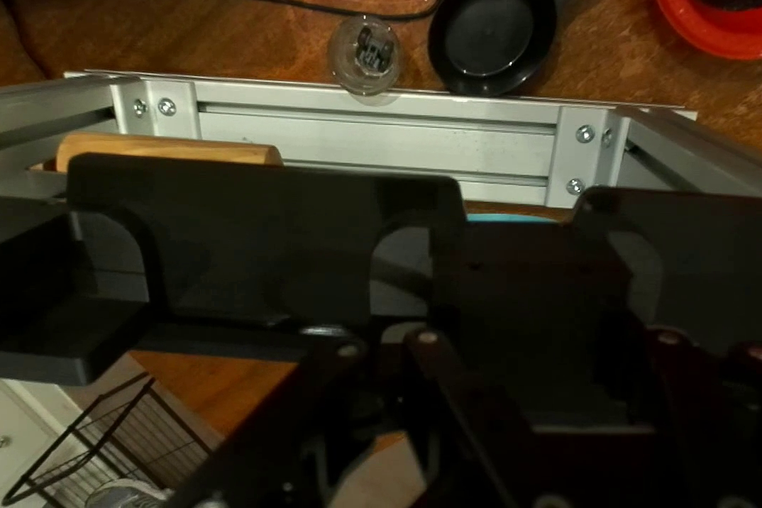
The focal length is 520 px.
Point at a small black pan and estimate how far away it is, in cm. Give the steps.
Pixel: (489, 34)
Endpoints: (428, 48), (549, 48)
Apparent span = 549 − 428 = 121 px
Real span ≈ 8.7 cm
Depth = focal length × real span / apparent span = 520 × 8.7 / 121 = 37.4 cm
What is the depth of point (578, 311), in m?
0.146
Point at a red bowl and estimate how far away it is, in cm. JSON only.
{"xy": [751, 34], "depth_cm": 34.9}
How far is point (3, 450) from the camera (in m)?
1.328
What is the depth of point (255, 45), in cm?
41.2
